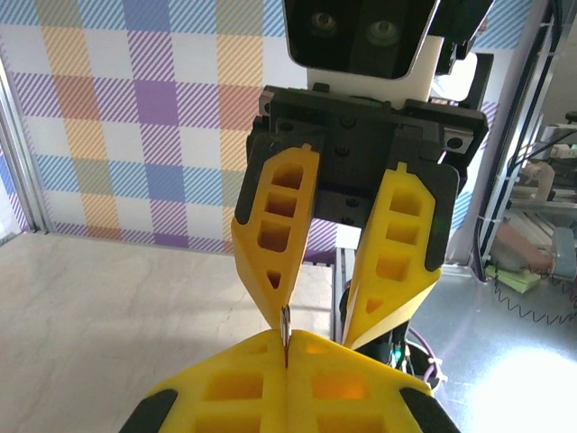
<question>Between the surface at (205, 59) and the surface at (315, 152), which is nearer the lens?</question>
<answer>The surface at (315, 152).</answer>
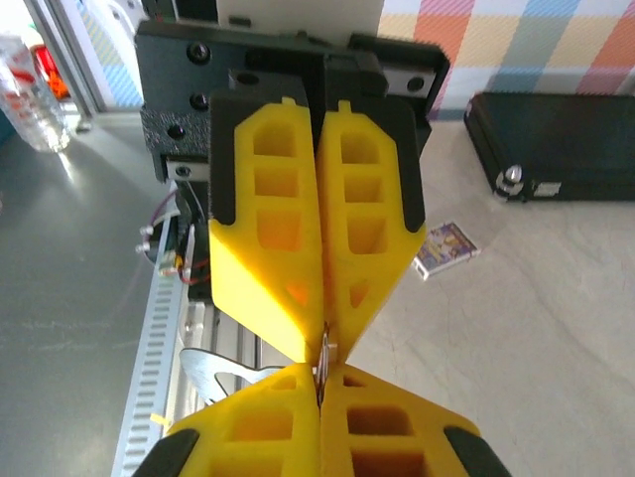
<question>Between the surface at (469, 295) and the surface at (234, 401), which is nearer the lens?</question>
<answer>The surface at (234, 401).</answer>
